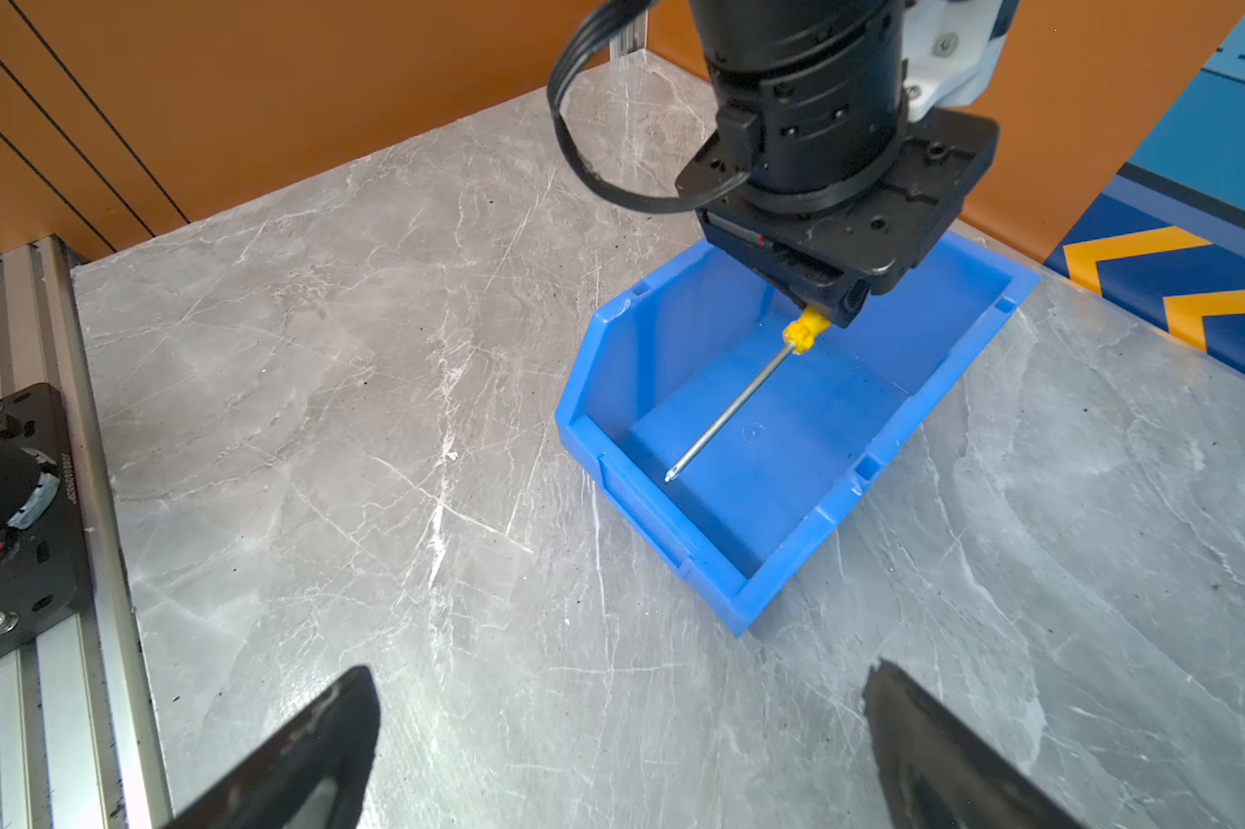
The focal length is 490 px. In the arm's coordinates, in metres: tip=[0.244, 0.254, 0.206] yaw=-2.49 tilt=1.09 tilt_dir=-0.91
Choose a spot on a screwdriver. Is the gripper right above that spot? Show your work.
Screwdriver: at (800, 334)
Going straight down, the gripper lands at: (623, 749)
Error right in the picture ~ 0.099 m
Error up in the picture ~ 0.171 m
Picture right, in the arm's axes = (cos(yaw), sin(yaw)) = (cos(-2.49), sin(-2.49)) = (-0.795, -0.606)
Picture up, in the arm's axes = (-sin(yaw), cos(yaw)) = (0.606, -0.795)
Move = error right * picture right + error up * picture up = 0.099 * (-0.795, -0.606) + 0.171 * (0.606, -0.795) = (0.025, -0.196) m
Goal = tip + move = (0.244, 0.254) + (0.025, -0.196) = (0.269, 0.058) m
Distance to move = sqrt(0.025**2 + (-0.196)**2) = 0.198 m
Lined up (within 0.02 m)? 0.198 >= 0.02, so no
